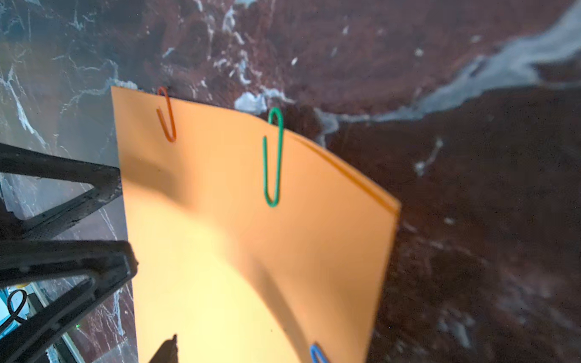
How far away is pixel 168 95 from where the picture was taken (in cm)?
11.4

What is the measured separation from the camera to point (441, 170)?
0.07 metres

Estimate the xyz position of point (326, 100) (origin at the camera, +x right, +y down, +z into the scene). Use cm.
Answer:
(0.9, -2.0, 8.0)

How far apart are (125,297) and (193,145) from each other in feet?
0.47

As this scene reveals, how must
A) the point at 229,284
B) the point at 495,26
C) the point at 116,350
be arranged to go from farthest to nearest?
the point at 116,350
the point at 229,284
the point at 495,26

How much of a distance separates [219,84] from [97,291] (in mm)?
83

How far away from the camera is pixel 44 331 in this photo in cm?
8.6

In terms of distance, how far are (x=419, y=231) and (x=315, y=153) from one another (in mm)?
32

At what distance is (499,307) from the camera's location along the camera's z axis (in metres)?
0.07

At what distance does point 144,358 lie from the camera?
0.600 feet

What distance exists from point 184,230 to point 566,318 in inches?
4.67

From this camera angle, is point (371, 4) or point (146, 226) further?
point (146, 226)

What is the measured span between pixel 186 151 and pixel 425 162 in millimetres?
84

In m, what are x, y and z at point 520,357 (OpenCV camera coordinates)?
(0.049, 0.036, 0.070)

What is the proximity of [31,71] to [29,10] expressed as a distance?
0.142 feet

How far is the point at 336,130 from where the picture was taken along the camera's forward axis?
0.264 ft

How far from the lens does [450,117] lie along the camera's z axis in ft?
0.22

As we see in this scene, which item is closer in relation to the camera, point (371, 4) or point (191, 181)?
point (371, 4)

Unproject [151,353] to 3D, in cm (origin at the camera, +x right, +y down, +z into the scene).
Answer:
(-9.3, 10.7, 17.3)

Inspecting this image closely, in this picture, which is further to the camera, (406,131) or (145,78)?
(145,78)

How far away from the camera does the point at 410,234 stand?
76mm

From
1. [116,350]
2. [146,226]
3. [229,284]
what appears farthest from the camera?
[116,350]

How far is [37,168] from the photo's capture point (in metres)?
0.12
